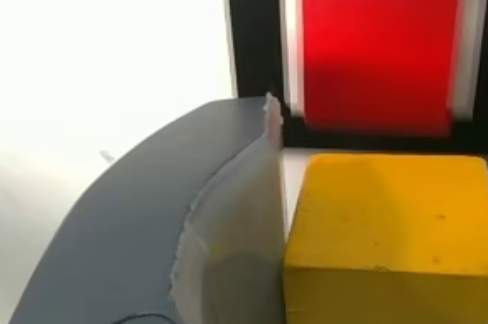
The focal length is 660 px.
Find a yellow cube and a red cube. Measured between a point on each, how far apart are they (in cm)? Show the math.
Yellow cube: at (394, 255), depth ≈ 12.0 cm
Red cube: at (382, 4), depth ≈ 16.4 cm
Offset across the image ≈ 5.7 cm
Depth offset = 16.4 - 12.0 = 4.4 cm
Straight-line distance = √(offset across the image² + depth offset²) = √(5.7² + 4.4²) = 7.2 cm
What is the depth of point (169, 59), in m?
0.224
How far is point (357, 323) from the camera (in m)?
0.124
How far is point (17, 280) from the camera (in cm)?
29.7
